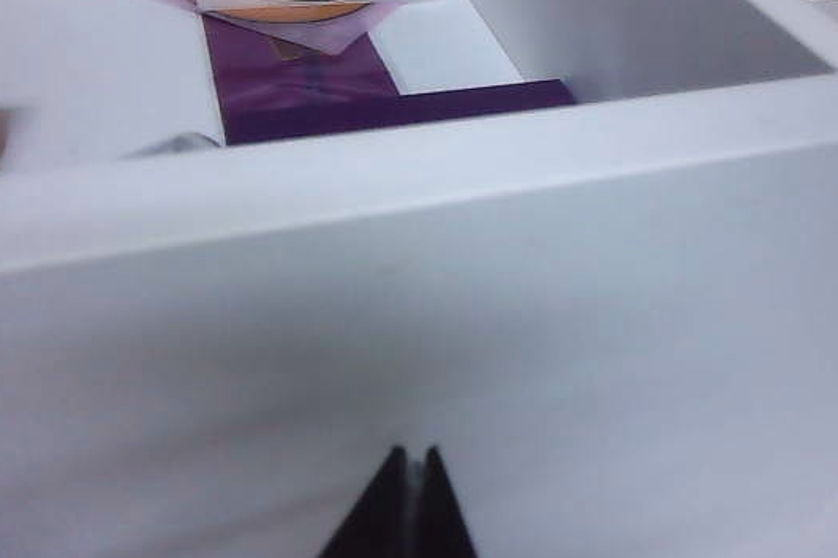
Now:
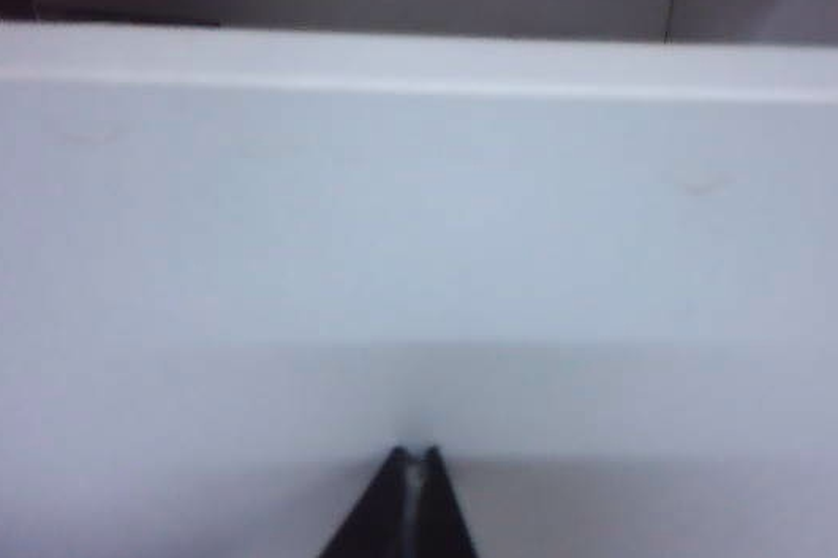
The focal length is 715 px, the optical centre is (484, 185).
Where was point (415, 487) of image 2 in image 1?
on the gripper
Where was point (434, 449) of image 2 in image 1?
on the gripper
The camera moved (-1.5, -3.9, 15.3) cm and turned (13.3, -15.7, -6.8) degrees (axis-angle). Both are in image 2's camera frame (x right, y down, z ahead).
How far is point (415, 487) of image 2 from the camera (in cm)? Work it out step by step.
Same point in image 1: it moves with the camera, so can't triangulate
Depth ≈ 8.9 cm
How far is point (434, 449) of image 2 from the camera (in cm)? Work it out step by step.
Same point in image 1: it moves with the camera, so can't triangulate
Depth ≈ 9.2 cm
